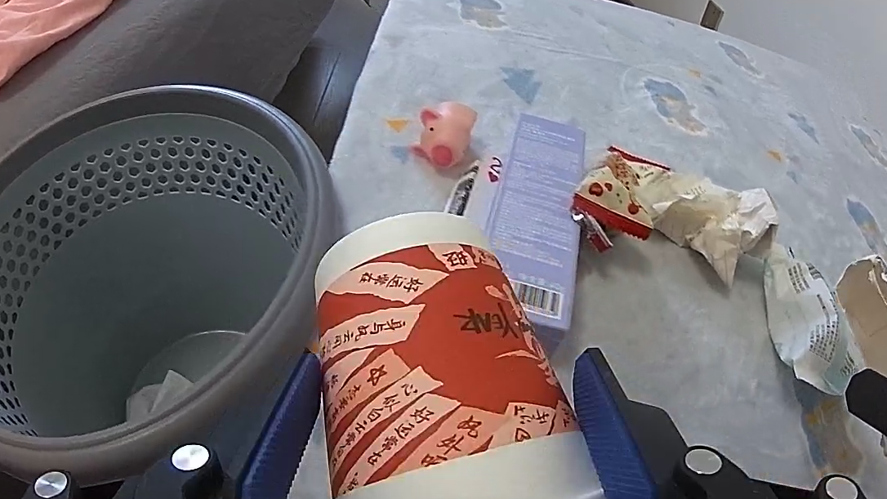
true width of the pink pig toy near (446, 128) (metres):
0.030
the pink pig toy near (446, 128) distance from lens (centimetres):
28.5
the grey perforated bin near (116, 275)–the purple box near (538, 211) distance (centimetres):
34.3
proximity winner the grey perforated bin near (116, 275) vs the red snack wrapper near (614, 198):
red snack wrapper
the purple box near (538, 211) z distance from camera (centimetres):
24.2
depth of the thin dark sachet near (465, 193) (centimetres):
27.4
